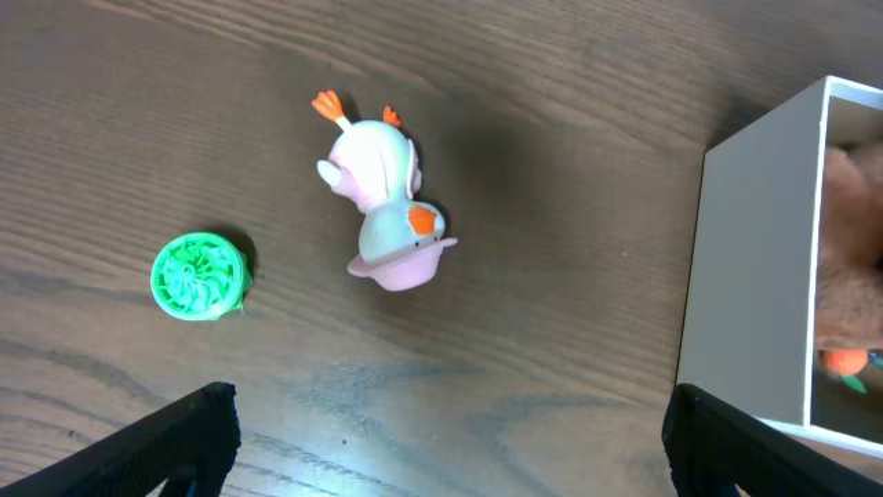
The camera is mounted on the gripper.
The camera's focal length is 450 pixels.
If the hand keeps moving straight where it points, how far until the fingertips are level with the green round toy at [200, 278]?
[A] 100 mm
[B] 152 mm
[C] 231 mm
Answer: B
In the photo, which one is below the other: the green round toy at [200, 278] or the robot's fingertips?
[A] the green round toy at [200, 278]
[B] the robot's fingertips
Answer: B
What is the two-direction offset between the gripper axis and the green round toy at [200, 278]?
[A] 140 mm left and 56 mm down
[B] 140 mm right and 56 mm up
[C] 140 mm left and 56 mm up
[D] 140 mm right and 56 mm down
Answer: A
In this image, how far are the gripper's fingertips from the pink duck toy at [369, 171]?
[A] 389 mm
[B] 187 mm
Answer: B
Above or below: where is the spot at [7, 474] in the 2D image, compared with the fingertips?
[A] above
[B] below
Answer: B
